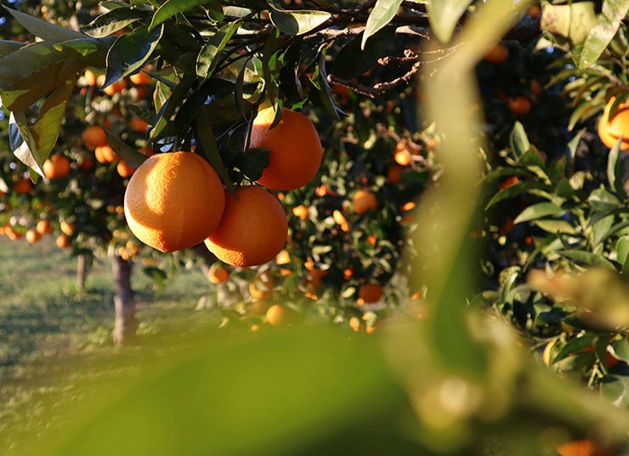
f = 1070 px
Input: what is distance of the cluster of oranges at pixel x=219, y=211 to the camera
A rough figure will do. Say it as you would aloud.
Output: Eighty-three centimetres
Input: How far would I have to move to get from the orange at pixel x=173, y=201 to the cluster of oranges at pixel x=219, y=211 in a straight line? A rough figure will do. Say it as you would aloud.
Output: Five centimetres
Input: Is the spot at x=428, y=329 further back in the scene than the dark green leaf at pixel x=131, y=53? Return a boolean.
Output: False
